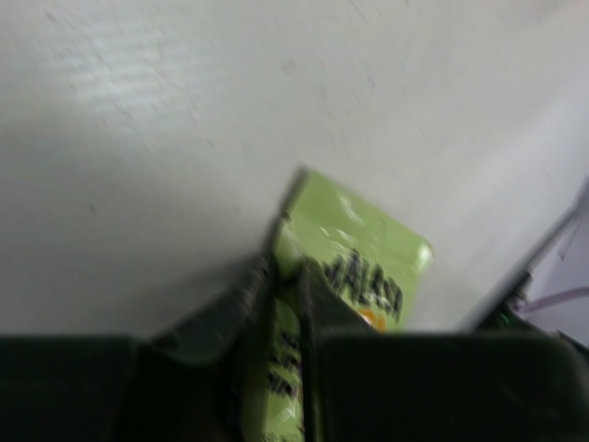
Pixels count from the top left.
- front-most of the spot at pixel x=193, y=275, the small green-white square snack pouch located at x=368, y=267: spot at pixel x=193, y=275
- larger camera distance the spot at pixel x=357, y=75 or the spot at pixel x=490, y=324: spot at pixel x=490, y=324
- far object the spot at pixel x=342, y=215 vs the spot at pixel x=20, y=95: spot at pixel x=342, y=215
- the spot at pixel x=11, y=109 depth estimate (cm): 7.8
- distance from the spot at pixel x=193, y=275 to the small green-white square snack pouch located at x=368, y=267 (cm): 7.3
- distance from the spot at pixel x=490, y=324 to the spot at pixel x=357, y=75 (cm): 47.1
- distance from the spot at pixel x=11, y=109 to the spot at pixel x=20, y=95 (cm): 0.3
